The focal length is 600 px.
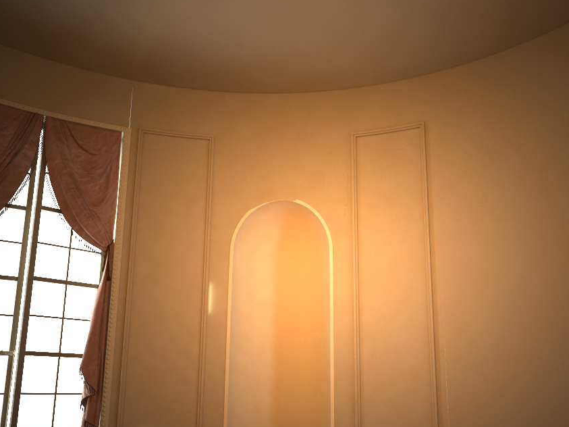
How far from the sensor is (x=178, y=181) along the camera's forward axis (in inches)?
226

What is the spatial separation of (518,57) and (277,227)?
2694 millimetres

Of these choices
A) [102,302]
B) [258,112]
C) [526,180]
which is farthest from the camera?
[258,112]

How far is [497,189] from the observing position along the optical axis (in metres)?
4.95

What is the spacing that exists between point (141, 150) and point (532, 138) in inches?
137

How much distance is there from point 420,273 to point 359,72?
6.44 ft

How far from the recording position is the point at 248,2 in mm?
4758

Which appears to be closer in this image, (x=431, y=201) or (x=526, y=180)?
(x=526, y=180)

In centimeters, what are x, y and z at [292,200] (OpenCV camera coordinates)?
(8, -12, 572)

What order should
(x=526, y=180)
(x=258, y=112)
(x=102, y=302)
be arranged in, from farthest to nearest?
(x=258, y=112) > (x=102, y=302) > (x=526, y=180)

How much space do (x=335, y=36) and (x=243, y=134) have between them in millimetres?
1368

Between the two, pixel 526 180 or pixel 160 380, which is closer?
pixel 526 180

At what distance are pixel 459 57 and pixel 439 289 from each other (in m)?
2.08

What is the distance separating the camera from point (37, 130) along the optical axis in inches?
213

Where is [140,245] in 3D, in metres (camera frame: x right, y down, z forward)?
(-1.29, 0.29, 5.48)

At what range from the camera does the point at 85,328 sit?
533 centimetres

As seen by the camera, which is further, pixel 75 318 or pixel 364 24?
pixel 75 318

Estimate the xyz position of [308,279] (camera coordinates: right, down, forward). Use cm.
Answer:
(23, 65, 587)

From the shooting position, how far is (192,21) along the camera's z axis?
501 centimetres

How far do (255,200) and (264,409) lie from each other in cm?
197

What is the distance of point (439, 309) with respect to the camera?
4.97m

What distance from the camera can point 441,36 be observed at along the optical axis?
5.08 meters

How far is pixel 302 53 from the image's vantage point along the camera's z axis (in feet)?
17.7
